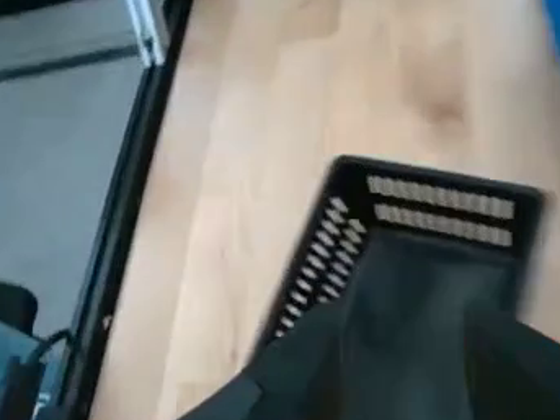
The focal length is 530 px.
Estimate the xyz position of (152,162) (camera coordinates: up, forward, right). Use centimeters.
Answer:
(3.7, 44.8, -10.0)

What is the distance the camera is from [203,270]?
0.371 metres

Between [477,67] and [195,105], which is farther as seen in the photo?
[195,105]

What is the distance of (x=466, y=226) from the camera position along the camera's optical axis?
29.6 cm

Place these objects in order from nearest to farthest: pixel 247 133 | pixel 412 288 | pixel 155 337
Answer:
pixel 412 288, pixel 155 337, pixel 247 133

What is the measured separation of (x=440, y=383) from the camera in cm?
26.6

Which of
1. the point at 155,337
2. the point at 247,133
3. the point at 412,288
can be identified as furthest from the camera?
the point at 247,133

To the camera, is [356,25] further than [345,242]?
Yes

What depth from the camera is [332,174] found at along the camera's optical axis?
303mm

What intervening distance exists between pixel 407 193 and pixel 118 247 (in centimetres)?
21.9

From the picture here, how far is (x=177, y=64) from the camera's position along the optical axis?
19.92 inches

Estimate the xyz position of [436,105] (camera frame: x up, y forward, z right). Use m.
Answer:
(0.074, 0.366, 0.111)

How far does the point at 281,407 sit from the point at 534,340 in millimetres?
44

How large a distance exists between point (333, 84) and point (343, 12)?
82 millimetres

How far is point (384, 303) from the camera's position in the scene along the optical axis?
30.3cm

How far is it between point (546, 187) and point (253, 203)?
0.645ft

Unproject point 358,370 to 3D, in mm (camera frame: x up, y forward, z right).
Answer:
(-90, 288, 44)

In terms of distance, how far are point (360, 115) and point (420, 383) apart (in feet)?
0.661

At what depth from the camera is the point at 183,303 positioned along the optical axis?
0.362m

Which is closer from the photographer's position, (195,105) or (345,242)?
(345,242)

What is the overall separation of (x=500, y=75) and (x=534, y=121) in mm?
49

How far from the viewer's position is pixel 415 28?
414mm

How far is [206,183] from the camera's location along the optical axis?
413mm
